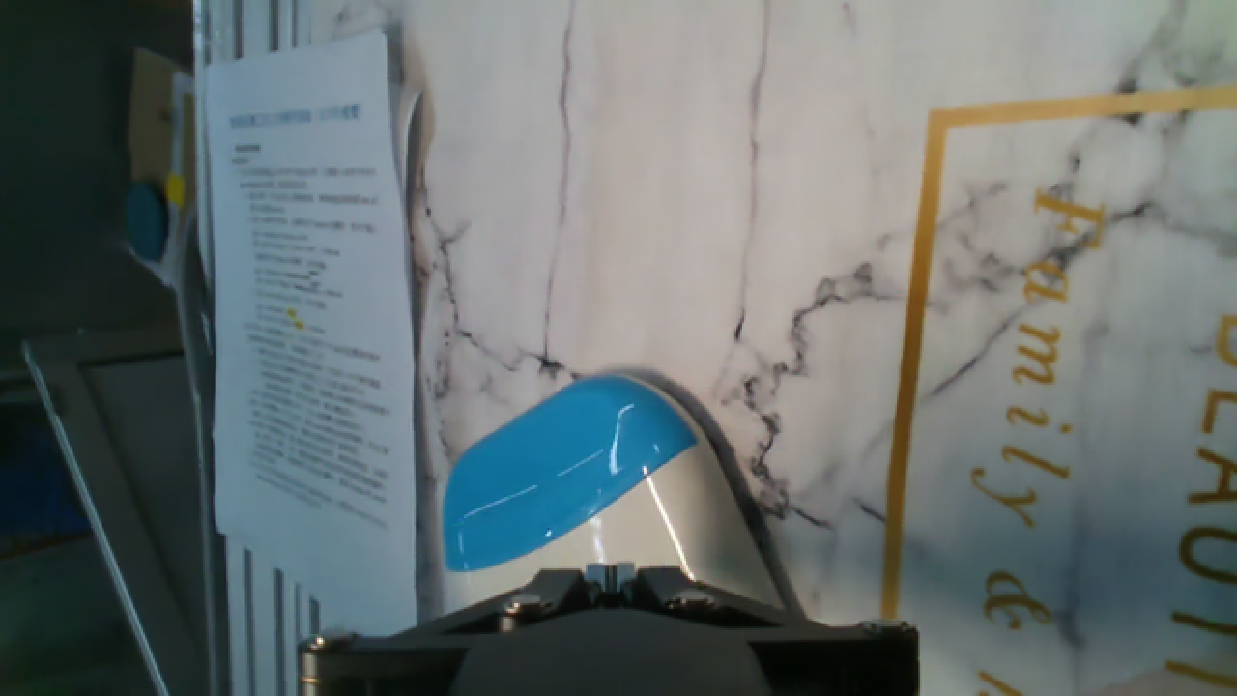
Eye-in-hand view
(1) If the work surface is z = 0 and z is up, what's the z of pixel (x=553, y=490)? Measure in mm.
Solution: 29
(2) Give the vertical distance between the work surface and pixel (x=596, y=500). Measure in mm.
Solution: 29
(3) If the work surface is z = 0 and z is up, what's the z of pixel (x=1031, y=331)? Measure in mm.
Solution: 0
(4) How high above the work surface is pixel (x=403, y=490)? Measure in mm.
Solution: 0
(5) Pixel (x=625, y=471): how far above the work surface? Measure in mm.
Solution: 27
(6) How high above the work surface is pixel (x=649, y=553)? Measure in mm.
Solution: 29
